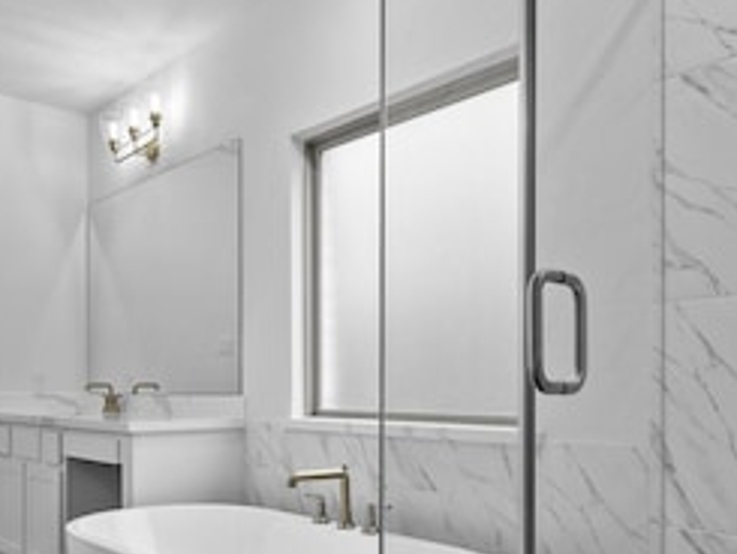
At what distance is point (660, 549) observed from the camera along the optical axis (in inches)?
68.5

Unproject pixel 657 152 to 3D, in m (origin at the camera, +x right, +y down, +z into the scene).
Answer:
(0.62, -0.26, 1.81)

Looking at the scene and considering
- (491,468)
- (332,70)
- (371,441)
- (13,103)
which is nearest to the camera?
(491,468)

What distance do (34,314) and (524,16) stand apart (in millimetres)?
3687

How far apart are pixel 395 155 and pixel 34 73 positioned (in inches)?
121

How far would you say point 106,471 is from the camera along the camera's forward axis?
11.4ft

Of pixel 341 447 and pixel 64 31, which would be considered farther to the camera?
pixel 64 31

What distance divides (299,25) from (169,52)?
37.5 inches

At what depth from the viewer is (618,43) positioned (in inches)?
67.0

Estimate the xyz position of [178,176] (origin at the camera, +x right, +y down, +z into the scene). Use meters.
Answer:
(-0.88, -0.44, 3.72)

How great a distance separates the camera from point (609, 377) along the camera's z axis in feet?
4.99

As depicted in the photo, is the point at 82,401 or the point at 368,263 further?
the point at 82,401

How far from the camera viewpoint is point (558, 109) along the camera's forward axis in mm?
1338

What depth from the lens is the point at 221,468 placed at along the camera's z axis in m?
3.09

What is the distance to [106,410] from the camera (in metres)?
3.67

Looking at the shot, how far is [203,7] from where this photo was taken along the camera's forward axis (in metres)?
3.46

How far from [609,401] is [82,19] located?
2.94 m

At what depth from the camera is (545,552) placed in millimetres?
1183

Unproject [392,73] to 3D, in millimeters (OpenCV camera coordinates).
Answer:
(39, -354, 1509)

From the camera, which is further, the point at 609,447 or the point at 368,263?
the point at 368,263

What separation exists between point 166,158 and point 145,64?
487mm

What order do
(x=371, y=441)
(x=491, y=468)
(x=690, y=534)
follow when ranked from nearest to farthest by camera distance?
(x=491, y=468) → (x=690, y=534) → (x=371, y=441)

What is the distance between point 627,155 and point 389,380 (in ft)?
2.19
